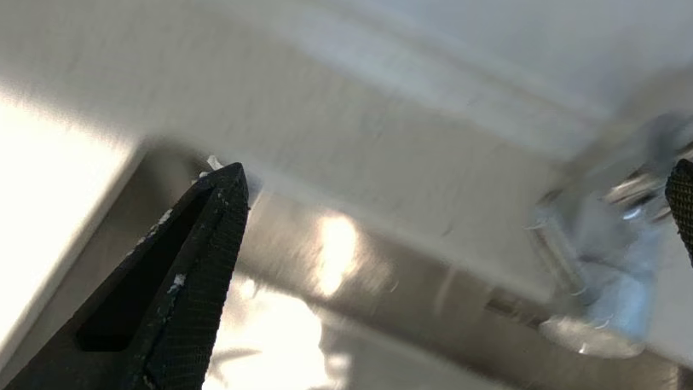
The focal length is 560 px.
Question: Compute the depth of the surface at (x=672, y=20) in camera coordinates. Roughly is fine. Don't use digits.
Answer: ten inches

Question: What's the range from the camera to the surface at (x=388, y=239)? Roughly is fine. Don't use digits.
Answer: thirteen inches

Question: Now find how far the surface at (x=471, y=20) is from the surface at (x=406, y=195). Roughly is fine. Don't use digits.
Answer: four inches

Question: Which sits further from the lens, the surface at (x=618, y=100) or the surface at (x=322, y=353)?
Answer: the surface at (x=322, y=353)

